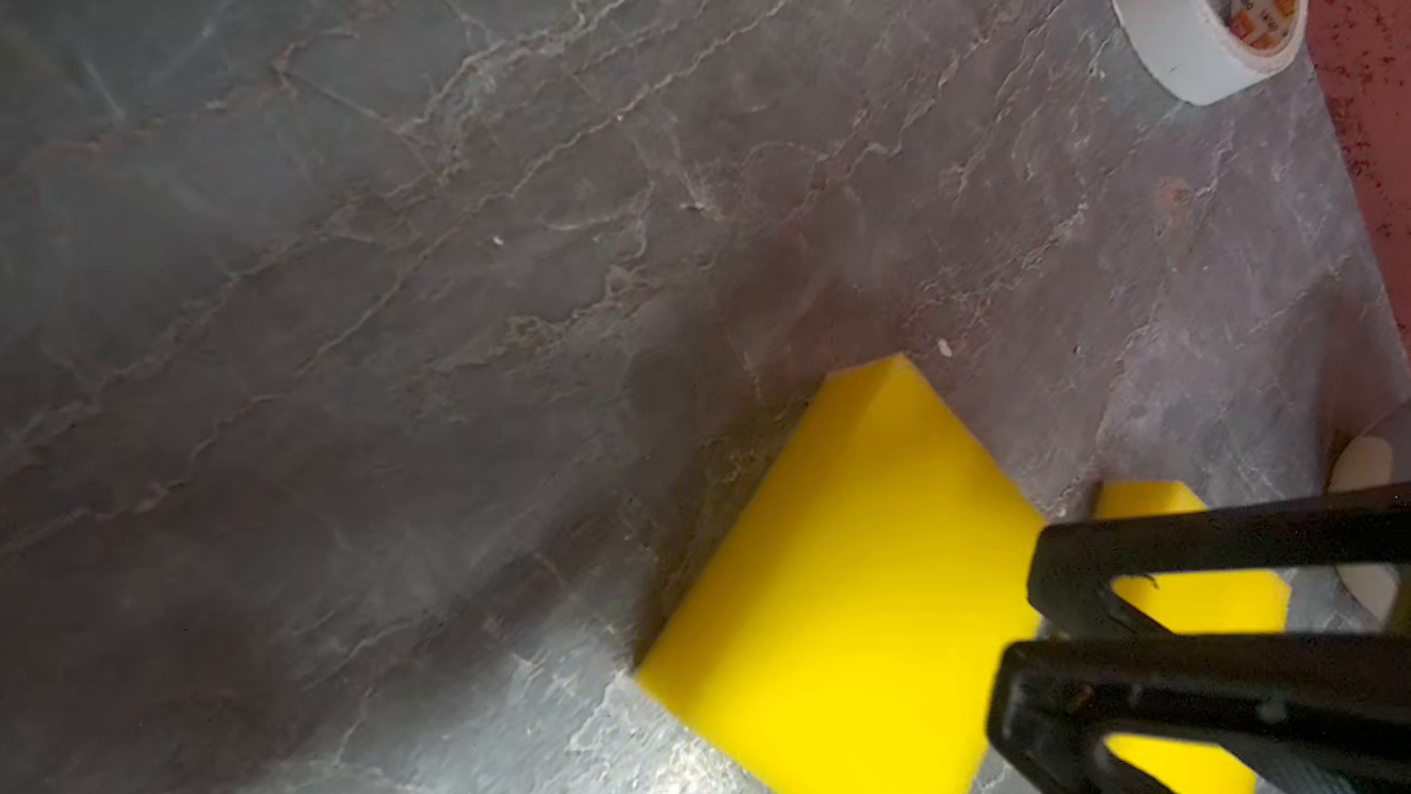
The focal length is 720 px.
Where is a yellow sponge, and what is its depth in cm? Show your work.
Position in the image: (853, 612)
Endpoints: (772, 788), (988, 457)
Span in pixels = √((988 − 772)² + (788 − 457)²) = 395 px
Real span ≈ 8.3 cm
Distance from the camera = focal length × real span / span in pixels = 720 × 8.3 / 395 = 15.1 cm
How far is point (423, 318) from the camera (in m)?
0.139
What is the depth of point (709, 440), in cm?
16.7
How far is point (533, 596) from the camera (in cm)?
14.6
